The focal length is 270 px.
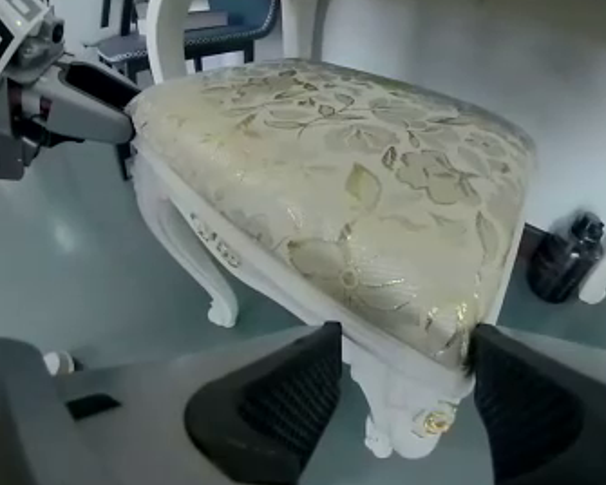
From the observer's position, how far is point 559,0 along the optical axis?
0.198 meters

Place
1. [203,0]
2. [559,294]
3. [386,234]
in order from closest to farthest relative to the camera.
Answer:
[386,234] < [559,294] < [203,0]

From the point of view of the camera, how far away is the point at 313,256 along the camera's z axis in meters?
0.113

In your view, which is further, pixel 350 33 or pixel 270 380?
pixel 350 33

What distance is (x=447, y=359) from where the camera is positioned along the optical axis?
3.57 inches

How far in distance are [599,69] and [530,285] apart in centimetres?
49.5

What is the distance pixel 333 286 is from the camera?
11.0 cm

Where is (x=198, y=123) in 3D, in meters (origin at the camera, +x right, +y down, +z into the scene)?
(-0.066, -0.067, 0.160)

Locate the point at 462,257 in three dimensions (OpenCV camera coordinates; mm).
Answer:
(61, 8, 94)

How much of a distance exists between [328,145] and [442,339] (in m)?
0.102

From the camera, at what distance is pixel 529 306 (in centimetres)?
46.9

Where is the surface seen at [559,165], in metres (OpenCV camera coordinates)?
(0.507, -0.142, 0.369)

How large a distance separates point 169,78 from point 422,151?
55.2cm

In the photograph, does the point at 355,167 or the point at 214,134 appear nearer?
the point at 355,167

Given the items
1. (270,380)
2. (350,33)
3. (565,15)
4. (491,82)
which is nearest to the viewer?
(270,380)

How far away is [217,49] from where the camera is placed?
1.896ft

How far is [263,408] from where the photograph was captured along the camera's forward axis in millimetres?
78

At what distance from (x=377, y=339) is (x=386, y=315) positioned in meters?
0.012

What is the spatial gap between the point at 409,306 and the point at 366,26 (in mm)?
684

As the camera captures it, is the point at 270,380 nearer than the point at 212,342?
Yes

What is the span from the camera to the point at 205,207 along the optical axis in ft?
0.486

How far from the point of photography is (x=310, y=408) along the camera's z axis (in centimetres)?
9.9

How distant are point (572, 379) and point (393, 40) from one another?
0.675 meters
